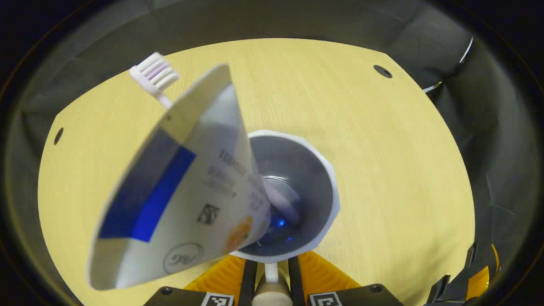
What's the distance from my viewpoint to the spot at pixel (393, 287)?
About 13 cm.
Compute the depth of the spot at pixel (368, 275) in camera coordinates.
That's 14 cm.
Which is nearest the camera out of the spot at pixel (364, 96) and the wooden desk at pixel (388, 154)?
The wooden desk at pixel (388, 154) is in front.
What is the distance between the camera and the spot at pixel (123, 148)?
Approximately 19 cm.
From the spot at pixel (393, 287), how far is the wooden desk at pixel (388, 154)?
Estimated: 23 cm.
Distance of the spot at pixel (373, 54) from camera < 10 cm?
Nope.
